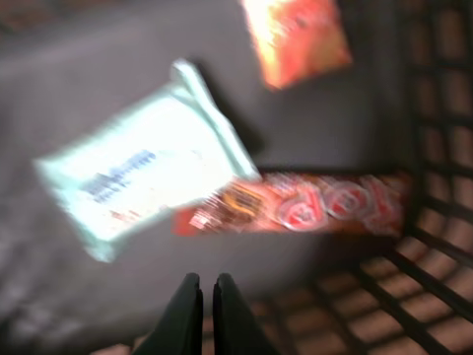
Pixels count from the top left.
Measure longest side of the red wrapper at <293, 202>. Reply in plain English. From one end to the other, the red wrapper at <293, 202> is roughly 15.4cm.
